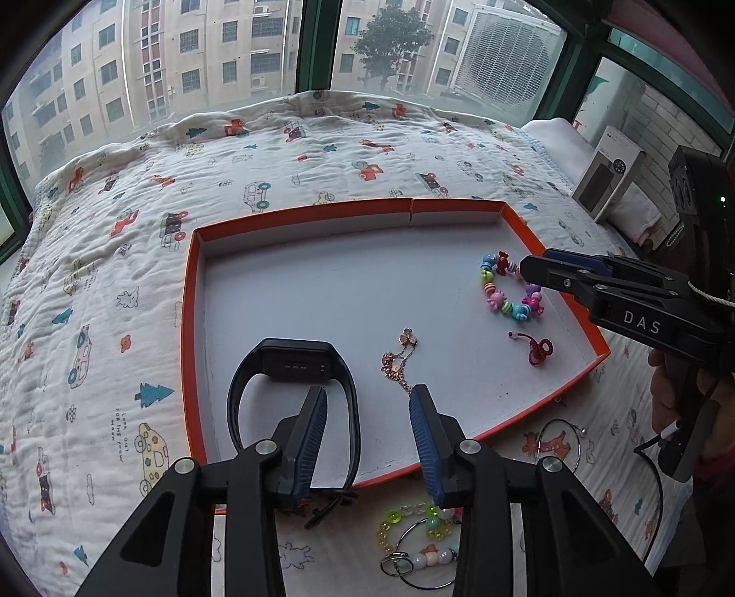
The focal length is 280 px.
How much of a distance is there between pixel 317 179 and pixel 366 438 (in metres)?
0.251

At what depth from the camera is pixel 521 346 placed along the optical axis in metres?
0.197

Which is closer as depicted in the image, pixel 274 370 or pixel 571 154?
pixel 274 370

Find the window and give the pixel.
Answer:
(220,50)

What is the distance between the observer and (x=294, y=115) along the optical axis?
32.6 cm

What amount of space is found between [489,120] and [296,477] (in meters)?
0.667

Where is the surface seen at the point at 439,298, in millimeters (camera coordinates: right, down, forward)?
(54, -16, 209)

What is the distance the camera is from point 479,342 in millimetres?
193

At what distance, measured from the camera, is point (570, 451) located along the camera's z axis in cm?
15.5

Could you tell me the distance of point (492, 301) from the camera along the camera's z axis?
8.12 inches

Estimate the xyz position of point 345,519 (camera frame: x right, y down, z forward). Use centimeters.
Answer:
(-1.2, 10.7, 12.3)

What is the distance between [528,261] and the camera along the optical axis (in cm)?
16.5

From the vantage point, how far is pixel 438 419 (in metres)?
0.089

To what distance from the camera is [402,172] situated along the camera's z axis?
0.991 feet

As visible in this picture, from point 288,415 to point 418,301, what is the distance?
0.120 metres

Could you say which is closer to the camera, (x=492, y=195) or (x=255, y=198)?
(x=255, y=198)

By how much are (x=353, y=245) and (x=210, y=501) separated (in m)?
0.203

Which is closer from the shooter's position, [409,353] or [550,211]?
[409,353]
